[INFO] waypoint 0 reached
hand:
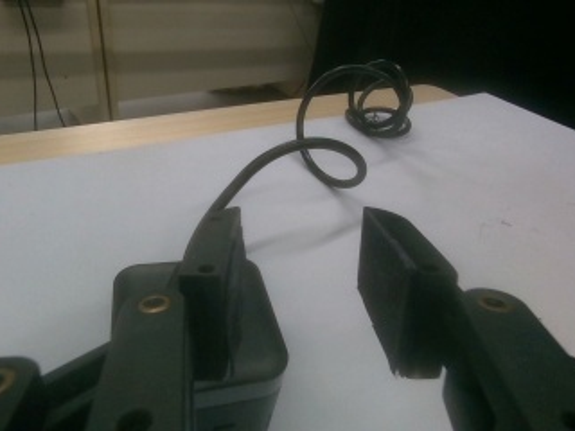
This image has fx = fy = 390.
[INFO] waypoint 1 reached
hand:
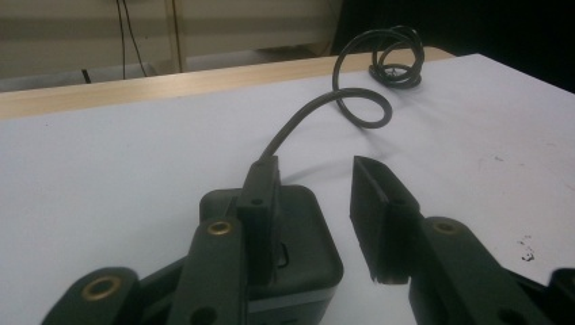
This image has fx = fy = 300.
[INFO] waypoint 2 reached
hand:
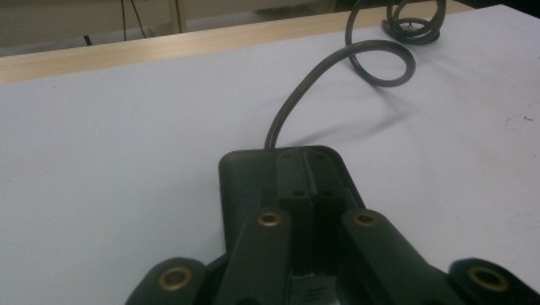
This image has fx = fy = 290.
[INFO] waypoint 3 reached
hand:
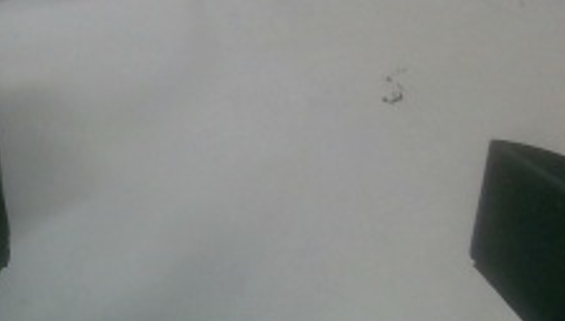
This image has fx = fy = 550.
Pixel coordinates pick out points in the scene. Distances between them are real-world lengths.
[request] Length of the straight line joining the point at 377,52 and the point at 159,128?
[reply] Approx. 12.7 cm.
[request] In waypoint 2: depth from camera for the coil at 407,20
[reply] Approx. 41.0 cm.
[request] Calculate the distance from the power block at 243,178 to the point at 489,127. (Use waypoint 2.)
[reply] Approx. 27.0 cm.
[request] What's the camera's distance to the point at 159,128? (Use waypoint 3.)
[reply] Approx. 20.7 cm.
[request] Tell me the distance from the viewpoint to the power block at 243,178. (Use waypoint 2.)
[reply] Approx. 10.8 cm.
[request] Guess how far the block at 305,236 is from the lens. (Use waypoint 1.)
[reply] Approx. 13.7 cm.
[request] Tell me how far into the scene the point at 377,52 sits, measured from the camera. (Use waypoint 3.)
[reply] Approx. 28.3 cm.
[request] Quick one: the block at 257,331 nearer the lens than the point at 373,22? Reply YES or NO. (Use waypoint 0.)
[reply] YES.
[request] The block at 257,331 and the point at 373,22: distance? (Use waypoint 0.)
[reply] Approx. 136.0 cm.
